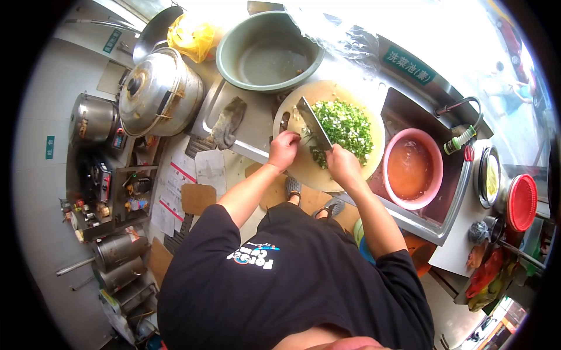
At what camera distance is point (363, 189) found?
37.3 cm

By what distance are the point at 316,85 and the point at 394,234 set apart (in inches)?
19.41

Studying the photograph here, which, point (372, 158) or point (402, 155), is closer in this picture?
point (372, 158)

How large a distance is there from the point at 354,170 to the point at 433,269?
1.335 meters

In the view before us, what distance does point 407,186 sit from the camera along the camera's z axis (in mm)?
699

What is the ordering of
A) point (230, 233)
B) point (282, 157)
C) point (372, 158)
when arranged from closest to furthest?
point (230, 233)
point (282, 157)
point (372, 158)

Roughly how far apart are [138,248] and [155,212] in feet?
1.709

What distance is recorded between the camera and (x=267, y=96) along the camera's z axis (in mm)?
568

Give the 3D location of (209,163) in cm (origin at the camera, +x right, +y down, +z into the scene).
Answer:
(-62.9, -13.3, 138.2)

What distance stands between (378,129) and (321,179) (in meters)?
0.257

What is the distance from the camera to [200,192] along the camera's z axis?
1438mm

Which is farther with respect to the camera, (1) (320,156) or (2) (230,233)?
(1) (320,156)

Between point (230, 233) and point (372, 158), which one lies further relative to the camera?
point (372, 158)

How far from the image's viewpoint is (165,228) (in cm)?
151.1

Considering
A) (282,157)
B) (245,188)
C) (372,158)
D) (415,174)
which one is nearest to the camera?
(245,188)

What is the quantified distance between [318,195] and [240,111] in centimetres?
87.7

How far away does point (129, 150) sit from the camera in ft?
3.302

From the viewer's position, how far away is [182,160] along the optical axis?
1.426 metres

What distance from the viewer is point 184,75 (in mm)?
461

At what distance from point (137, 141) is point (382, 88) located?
5.760ft

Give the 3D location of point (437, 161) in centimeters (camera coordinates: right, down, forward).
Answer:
(68.0, -8.4, 60.1)

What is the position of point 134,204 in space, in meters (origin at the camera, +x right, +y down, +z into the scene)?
(-1.449, 0.235, 1.262)

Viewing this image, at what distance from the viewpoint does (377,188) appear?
75.7cm
